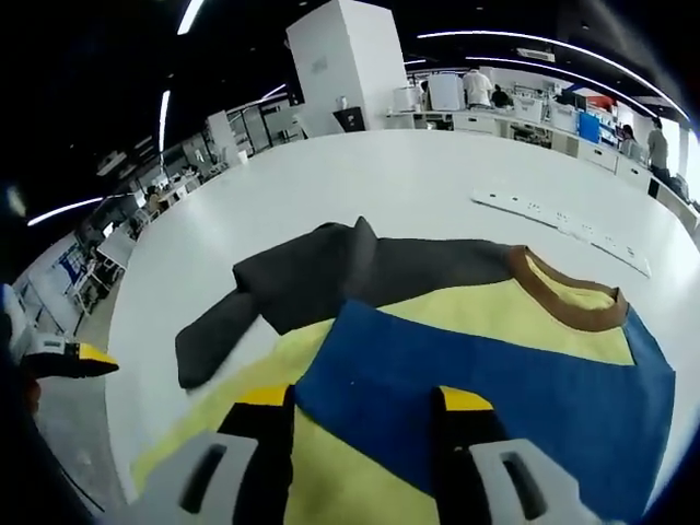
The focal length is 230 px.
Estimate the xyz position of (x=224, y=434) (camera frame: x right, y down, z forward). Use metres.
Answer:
(-0.046, 0.052, 0.055)

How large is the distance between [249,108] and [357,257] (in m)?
6.917

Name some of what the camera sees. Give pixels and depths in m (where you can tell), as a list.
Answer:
- broad white table [361, 186]: 0.369 m
- white pillar [341, 60]

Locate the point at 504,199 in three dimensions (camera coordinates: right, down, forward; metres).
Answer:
(0.200, -0.114, 0.262)

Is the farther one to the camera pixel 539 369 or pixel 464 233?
pixel 464 233

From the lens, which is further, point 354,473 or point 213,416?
point 213,416

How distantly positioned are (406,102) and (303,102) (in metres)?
1.465

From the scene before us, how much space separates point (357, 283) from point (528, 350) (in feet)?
0.458

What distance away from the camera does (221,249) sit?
312 millimetres

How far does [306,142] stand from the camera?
104.3cm

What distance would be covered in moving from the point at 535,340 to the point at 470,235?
132 mm

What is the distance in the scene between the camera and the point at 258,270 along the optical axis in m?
0.203

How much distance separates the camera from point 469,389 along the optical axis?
111 mm

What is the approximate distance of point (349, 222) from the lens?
280 millimetres

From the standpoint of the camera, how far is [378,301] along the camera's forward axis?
17.4cm

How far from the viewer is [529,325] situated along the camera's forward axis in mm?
128

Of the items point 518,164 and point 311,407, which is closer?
point 311,407

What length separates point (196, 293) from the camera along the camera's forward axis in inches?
9.49
